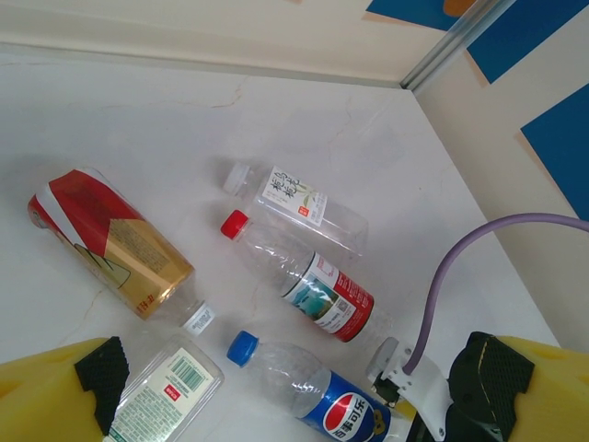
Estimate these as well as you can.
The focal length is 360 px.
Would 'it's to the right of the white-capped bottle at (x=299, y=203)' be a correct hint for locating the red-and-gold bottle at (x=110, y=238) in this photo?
No

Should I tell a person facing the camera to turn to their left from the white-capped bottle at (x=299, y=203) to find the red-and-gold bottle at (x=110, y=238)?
No

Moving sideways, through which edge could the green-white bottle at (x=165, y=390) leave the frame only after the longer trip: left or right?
Right

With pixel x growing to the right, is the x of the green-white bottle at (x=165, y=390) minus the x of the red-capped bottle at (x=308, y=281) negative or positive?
Negative

